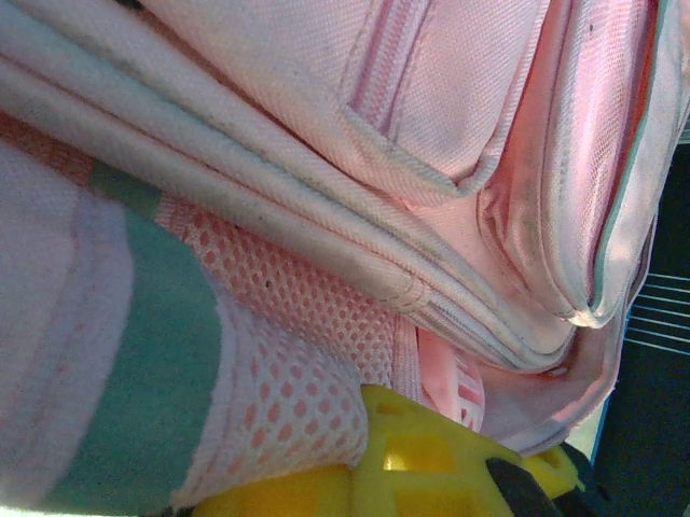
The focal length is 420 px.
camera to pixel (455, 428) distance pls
approximately 2.8 in
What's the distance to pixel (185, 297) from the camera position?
approximately 1.9 in
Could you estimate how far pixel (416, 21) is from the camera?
approximately 3.6 in
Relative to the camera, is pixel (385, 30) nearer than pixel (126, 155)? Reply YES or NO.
NO
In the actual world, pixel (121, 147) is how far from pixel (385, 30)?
approximately 2.3 in
